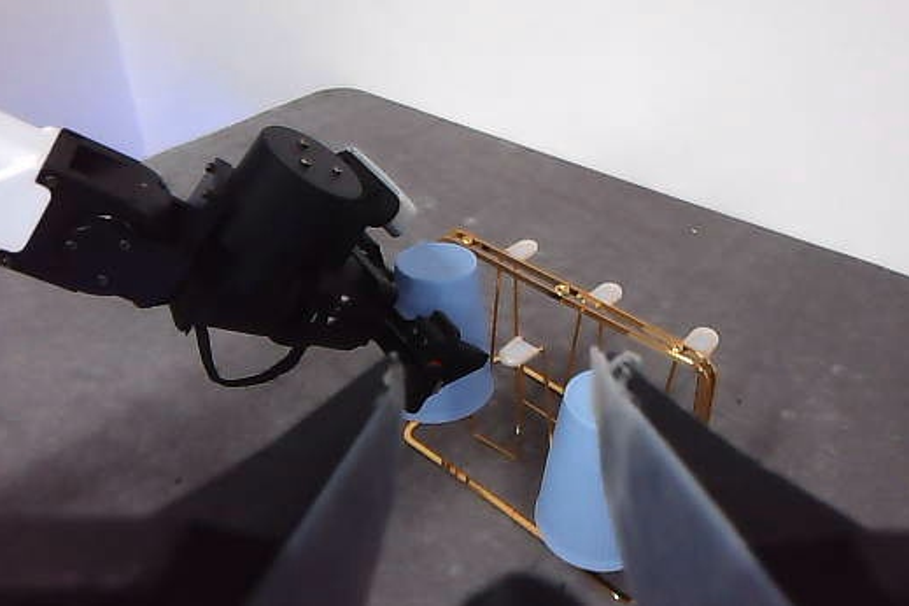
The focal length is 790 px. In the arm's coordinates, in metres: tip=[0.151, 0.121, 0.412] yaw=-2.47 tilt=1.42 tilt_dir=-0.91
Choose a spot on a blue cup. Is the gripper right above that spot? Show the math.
Blue cup: at (436, 272)
Going straight down, the gripper lands: below the picture
Gap right in the picture: about -0.031 m
Gap up in the picture: about 0.275 m
Picture right, in the arm's axes = (cos(yaw), sin(yaw)) = (cos(-2.47), sin(-2.47)) = (-0.783, -0.622)
Picture up, in the arm's axes = (-sin(yaw), cos(yaw)) = (0.622, -0.783)
Move = gap right * picture right + gap up * picture up = -0.031 * (-0.783, -0.622) + 0.275 * (0.622, -0.783) = (0.195, -0.196) m
Goal = tip + move = (0.151, 0.121) + (0.195, -0.196) = (0.346, -0.075) m
Length of the move = sqrt(0.195^2 + (-0.196)^2) = 0.276 m
Lined up (within 0.02 m)? 0.276 >= 0.02, so no
